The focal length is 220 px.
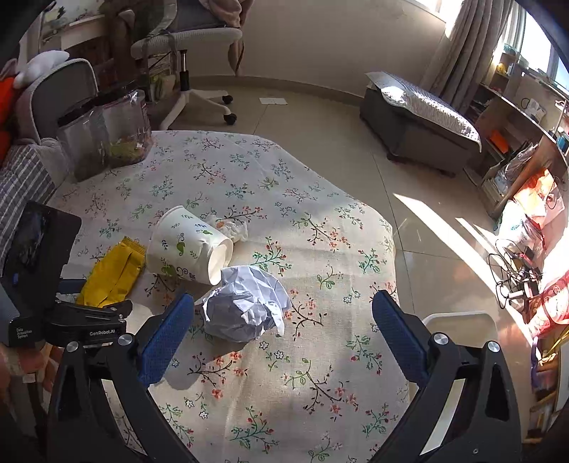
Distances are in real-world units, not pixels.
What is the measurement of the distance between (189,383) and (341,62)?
70.55 inches

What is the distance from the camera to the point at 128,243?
0.777 feet

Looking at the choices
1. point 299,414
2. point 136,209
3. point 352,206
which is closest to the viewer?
point 299,414

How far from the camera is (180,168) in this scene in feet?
1.12

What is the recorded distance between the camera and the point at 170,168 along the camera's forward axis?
1.107 ft

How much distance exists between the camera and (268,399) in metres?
0.16

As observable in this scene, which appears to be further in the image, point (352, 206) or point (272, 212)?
point (352, 206)

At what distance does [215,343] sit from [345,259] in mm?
179

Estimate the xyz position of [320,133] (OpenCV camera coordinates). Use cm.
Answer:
(17.9, -50.4, 102.1)

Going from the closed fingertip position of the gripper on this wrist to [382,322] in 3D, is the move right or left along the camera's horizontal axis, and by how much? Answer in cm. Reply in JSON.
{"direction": "right", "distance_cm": 4.8}

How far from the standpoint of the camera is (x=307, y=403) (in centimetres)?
16.0

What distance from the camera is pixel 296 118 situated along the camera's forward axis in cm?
109.8

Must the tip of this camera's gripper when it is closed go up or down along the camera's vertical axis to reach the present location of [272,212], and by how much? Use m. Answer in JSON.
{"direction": "up", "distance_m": 0.065}

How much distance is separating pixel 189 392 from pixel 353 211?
0.33m

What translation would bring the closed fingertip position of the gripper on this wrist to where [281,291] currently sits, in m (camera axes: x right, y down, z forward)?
(-0.004, 0.021, 0.083)

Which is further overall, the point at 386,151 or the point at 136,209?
the point at 386,151

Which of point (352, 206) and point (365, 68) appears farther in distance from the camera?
point (365, 68)

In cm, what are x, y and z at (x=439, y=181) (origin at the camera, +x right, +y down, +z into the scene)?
(84.6, -28.0, 96.5)

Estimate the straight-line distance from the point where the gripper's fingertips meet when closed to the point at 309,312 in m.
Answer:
0.10

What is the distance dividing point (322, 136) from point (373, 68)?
0.88 metres

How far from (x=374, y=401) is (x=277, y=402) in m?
0.10

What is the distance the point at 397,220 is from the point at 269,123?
75.9cm

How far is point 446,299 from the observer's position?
543mm

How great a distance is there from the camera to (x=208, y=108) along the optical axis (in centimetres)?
92.0

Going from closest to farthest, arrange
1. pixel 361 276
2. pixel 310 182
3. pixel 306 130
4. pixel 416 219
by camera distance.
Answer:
pixel 361 276 < pixel 310 182 < pixel 416 219 < pixel 306 130

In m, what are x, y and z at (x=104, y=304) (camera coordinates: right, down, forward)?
(-0.212, 0.084, 0.183)

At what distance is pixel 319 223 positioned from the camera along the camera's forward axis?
30.1cm
